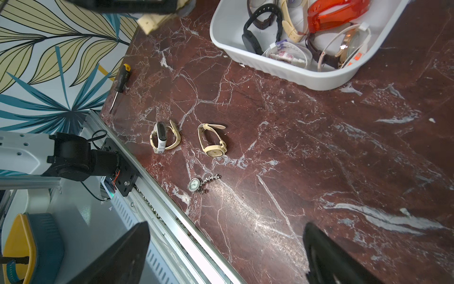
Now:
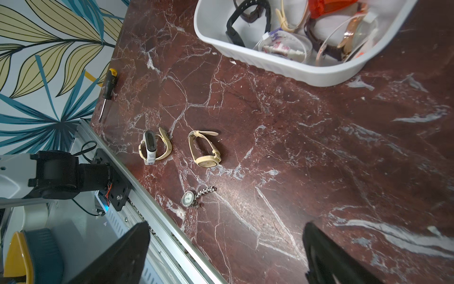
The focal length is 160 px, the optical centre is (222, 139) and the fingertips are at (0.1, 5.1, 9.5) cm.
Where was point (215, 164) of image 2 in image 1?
[221, 154]
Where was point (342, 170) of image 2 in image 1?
[333, 161]
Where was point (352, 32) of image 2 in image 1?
[346, 45]
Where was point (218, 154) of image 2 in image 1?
[224, 144]
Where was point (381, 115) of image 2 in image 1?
[367, 116]
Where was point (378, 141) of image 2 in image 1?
[363, 138]
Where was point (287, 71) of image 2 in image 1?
[290, 75]
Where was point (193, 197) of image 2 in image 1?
[199, 183]
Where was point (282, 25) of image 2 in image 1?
[292, 33]
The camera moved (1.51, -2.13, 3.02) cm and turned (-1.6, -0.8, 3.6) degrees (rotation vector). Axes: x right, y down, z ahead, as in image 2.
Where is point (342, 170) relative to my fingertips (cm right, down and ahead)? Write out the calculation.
In image 1: (333, 161)
Lens distortion: small
Without the rotation = (333, 161) rotated by (1.6, 0.8, -3.6) degrees = (337, 150)
Parallax in y = 150 − 170 = -20 px
Pixels from centre = 150 − 139 = 11 px
Depth = (focal length × move down − pixels from centre × move ahead) ÷ parallax = (160 × (-2.13) − 11 × 3.02) ÷ (-20) = (-340.8 − 33.22) ÷ (-20) = -374.02 ÷ (-20) = 18.7 cm
Right of the camera ≈ 14.0 cm
Down from the camera ≈ 3.4 cm
Offset = (right, down, depth) − fingertips = (14.0, 3.4, 18.7) − (0.1, 5.1, 9.5) = (13.9, -1.7, 9.2) cm
Between the fingers? no
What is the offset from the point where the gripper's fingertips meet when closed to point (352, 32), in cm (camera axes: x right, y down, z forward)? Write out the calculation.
In image 1: (346, 45)
Lens distortion: small
Without the rotation = (346, 45) rotated by (1.6, 0.8, -3.6) degrees = (345, 30)
Parallax in x = 345 − 352 = -7 px, too small to triangulate
Depth by eye ≈ 16.4 cm
Right of the camera ≈ 13.3 cm
Down from the camera ≈ -10.3 cm
Offset = (right, down, depth) − fingertips = (13.3, -10.3, 16.4) − (0.1, 5.1, 9.5) = (13.2, -15.4, 6.9) cm
Between the fingers? no
